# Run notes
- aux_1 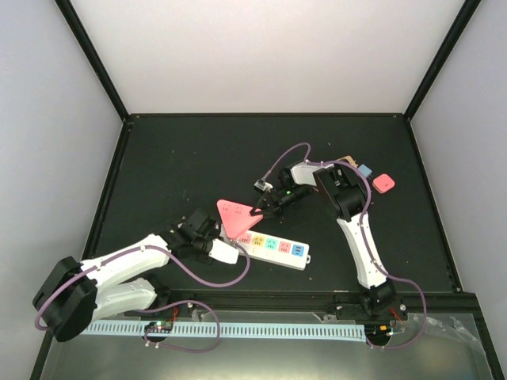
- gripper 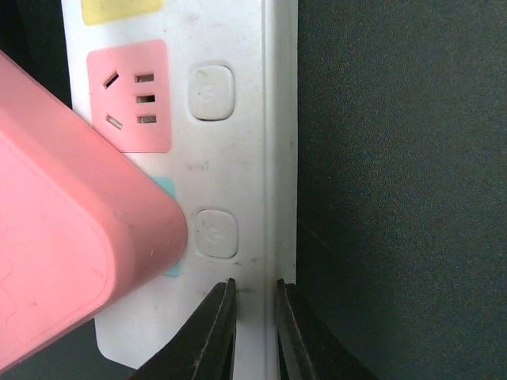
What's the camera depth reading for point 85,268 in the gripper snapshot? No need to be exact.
8 centimetres

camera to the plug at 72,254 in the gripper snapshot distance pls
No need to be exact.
8 centimetres

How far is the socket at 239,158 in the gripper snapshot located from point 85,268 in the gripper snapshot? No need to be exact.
5 centimetres

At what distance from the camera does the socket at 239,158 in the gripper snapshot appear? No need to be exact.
9 centimetres

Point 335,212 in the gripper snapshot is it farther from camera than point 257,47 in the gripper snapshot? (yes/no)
yes

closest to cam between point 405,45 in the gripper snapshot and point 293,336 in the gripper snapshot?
point 293,336 in the gripper snapshot

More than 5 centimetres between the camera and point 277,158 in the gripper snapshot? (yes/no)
yes

